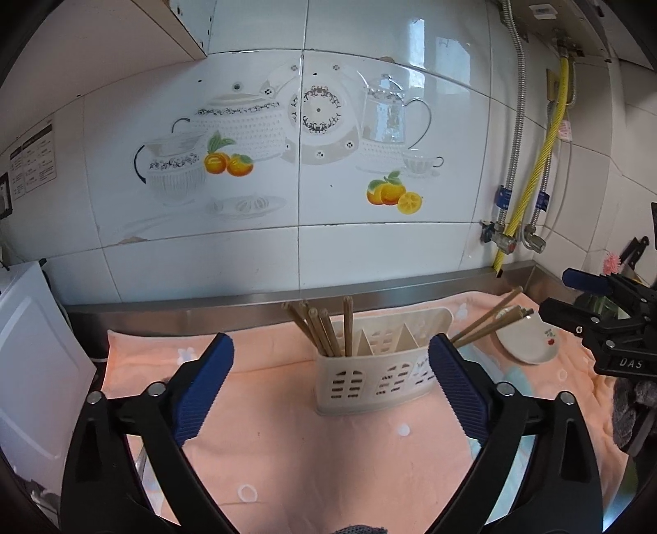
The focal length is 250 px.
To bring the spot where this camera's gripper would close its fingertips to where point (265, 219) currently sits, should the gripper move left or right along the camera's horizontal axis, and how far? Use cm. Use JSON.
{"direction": "left", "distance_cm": 9.1}

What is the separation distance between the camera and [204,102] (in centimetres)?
23.6

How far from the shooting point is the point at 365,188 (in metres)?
0.351

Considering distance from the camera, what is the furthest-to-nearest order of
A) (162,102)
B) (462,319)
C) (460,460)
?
(462,319) > (460,460) > (162,102)

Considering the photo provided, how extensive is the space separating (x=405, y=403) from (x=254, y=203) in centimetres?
37.2

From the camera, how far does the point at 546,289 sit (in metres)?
0.504

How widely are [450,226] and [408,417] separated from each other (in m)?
0.334

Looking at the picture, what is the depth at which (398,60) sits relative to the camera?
261 mm

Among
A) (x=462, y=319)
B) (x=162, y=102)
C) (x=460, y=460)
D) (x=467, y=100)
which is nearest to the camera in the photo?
(x=162, y=102)

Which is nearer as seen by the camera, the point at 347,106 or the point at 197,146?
the point at 197,146

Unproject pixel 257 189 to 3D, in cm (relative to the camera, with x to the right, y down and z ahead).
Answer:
(-9.8, -10.1, 31.4)

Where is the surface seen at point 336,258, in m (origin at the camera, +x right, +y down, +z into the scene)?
(0.009, -0.012, 0.399)

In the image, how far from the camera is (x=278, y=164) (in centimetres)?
30.5

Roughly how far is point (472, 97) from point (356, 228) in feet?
1.016

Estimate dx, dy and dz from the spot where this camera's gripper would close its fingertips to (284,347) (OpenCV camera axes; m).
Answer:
(-0.075, 0.098, 0.258)

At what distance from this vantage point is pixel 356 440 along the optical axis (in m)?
0.290

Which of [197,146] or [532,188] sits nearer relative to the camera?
[197,146]

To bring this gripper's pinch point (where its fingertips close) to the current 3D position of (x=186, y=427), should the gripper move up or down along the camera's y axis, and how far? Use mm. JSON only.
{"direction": "down", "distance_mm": 20}

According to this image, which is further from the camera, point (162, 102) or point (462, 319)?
point (462, 319)

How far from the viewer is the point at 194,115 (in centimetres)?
24.1

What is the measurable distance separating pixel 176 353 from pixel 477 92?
69.2 cm

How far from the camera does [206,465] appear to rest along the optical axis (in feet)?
0.735

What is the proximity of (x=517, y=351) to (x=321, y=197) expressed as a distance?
500 millimetres

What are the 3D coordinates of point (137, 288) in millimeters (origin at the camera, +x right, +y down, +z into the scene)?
(-321, 38, 329)

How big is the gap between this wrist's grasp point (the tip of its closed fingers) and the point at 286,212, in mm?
244

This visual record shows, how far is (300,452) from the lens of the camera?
0.268 m
